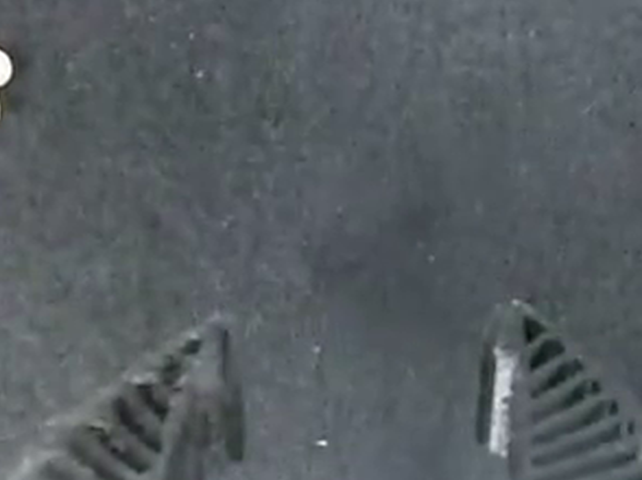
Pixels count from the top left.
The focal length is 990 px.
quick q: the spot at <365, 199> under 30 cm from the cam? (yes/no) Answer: Yes
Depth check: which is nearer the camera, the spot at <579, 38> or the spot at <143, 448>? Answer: The spot at <143, 448>
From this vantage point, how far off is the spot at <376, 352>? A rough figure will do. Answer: Approx. 16 cm
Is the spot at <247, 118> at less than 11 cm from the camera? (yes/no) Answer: No
